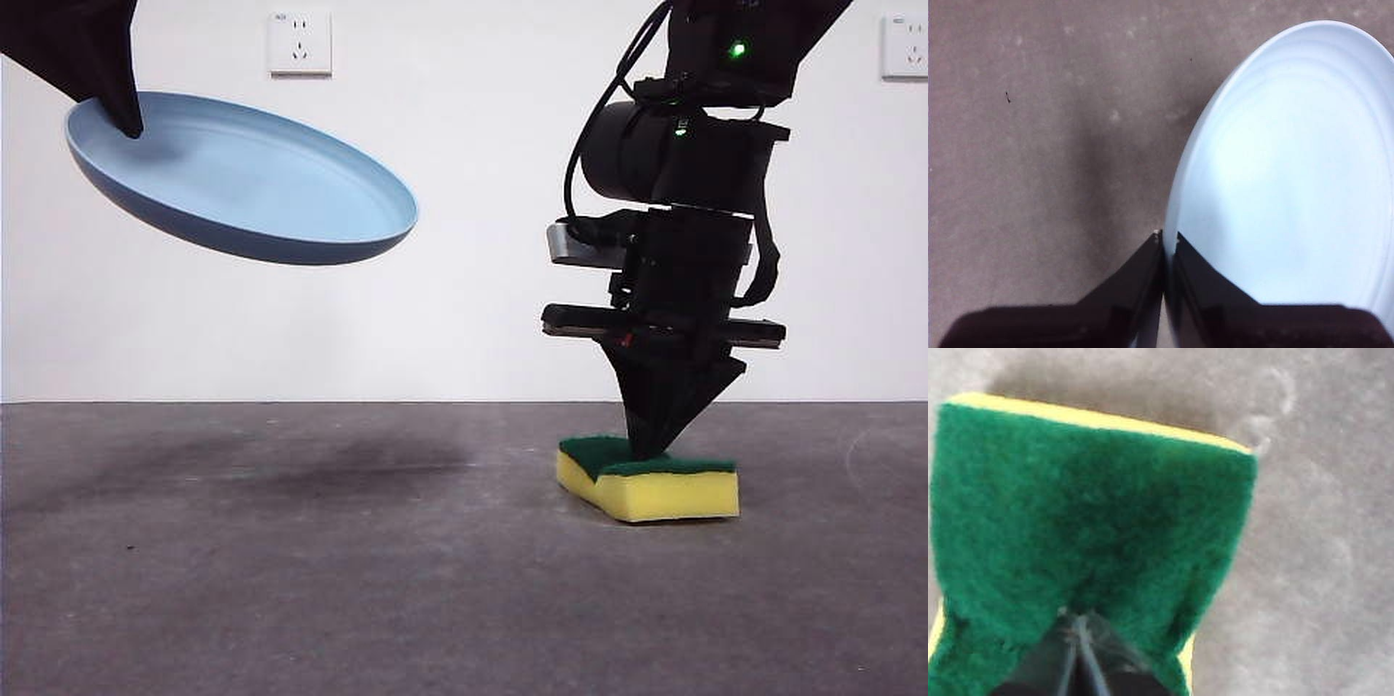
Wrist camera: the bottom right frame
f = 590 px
[request] Where does the cloth at (1095, 510) lie vertically with respect to the gripper's line of approach, according to the wrist camera in cm?
[reply] up by 2.6 cm
[request] Where does the cloth at (1095, 510) sit laterally compared with the fingertips in cm?
[reply] right by 0.4 cm
